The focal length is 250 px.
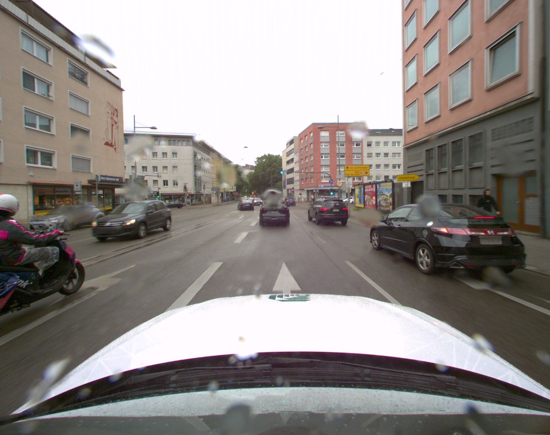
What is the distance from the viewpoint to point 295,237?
10571 mm

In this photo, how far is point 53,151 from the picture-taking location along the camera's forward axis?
21.4 meters

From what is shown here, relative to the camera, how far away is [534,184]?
28.5 ft

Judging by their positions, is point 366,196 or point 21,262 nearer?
point 21,262

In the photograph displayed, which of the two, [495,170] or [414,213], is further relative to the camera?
[495,170]

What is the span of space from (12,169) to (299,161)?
59651 mm

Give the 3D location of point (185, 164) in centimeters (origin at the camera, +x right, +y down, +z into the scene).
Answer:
(-1952, -1151, 5542)

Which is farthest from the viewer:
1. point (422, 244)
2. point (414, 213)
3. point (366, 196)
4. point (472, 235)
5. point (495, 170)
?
point (366, 196)

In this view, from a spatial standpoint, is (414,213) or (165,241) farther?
(165,241)

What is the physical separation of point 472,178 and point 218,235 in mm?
12112

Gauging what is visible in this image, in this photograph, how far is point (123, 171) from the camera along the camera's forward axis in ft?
102

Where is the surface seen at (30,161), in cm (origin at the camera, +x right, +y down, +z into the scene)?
(-1875, -427, 2003)

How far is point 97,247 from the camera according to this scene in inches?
367

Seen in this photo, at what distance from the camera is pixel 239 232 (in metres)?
12.4

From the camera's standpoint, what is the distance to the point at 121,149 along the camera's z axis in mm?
30372

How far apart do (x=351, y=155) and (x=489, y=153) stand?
51.5 m

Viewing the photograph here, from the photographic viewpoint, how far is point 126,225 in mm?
10731

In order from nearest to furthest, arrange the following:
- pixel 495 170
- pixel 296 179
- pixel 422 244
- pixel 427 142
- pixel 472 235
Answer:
1. pixel 472 235
2. pixel 422 244
3. pixel 495 170
4. pixel 427 142
5. pixel 296 179

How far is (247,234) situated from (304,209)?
82.9 ft

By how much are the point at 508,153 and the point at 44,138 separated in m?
29.8

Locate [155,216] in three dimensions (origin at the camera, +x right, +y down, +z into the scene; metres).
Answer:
(-5.57, -0.08, 12.10)

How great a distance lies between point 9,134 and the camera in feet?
58.8

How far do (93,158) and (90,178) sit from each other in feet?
6.78
